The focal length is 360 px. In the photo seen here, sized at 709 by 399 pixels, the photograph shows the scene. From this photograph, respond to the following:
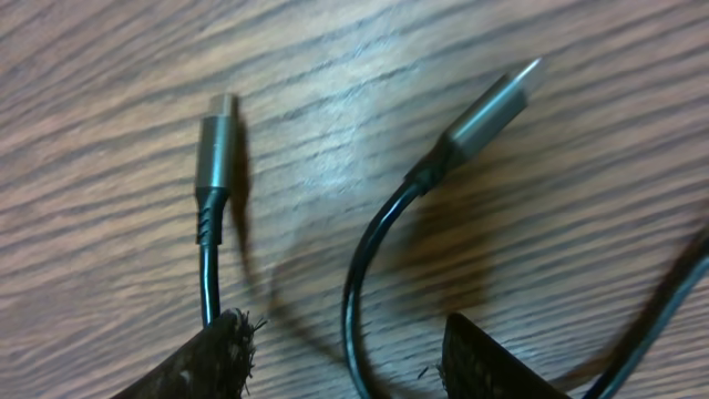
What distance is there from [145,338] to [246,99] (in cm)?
9.2

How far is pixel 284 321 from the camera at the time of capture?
0.117 metres

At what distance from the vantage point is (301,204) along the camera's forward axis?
10.9cm

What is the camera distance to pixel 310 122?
4.11 inches

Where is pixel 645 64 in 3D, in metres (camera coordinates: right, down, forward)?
(0.074, -0.033, 0.089)

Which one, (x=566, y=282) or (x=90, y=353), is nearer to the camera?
(x=566, y=282)

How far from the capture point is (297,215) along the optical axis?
0.361ft

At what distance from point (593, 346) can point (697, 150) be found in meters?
0.060

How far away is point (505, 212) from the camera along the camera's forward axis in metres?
0.101

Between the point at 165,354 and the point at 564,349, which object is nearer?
the point at 564,349

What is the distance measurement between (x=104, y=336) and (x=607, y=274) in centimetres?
16.7

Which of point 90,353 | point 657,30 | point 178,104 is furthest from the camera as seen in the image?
point 90,353

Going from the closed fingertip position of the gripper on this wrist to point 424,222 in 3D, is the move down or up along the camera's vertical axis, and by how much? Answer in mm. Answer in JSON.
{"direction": "up", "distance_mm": 28}

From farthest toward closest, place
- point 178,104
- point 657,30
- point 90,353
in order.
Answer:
point 90,353
point 178,104
point 657,30

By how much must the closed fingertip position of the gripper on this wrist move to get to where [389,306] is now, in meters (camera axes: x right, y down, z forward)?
(0.012, -0.001, 0.016)

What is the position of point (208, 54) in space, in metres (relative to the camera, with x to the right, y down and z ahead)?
(-0.042, -0.042, 0.105)

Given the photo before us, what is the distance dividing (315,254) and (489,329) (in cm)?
5.7

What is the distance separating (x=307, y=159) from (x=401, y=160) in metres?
0.028

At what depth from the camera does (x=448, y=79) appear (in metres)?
0.097

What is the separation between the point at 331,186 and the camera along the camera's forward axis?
0.107 meters

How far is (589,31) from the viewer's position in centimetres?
9.0

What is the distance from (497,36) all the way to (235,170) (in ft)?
0.273

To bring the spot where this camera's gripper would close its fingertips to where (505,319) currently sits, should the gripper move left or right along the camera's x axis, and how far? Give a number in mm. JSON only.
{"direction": "right", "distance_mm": 46}

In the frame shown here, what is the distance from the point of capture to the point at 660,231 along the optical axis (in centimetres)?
9.6

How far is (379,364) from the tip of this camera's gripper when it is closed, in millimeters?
29

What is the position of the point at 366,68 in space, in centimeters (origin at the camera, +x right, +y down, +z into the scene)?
(0.4, -3.6, 10.0)

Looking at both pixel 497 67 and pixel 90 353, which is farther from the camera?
pixel 90 353
